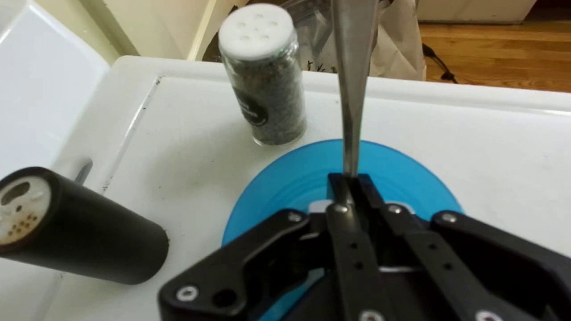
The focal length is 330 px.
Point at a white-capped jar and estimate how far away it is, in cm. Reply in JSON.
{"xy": [258, 45], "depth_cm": 16.3}
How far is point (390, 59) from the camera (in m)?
0.45
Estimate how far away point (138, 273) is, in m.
0.19
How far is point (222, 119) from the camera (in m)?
0.26
